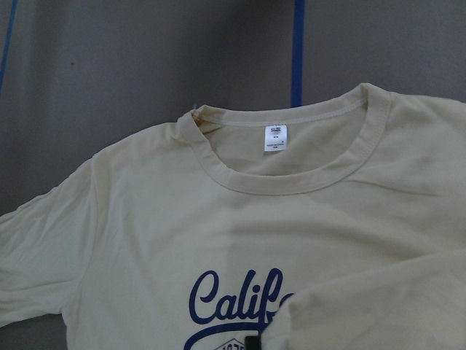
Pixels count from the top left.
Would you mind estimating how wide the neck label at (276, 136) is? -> 2.2cm
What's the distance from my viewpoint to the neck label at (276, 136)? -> 31.6cm
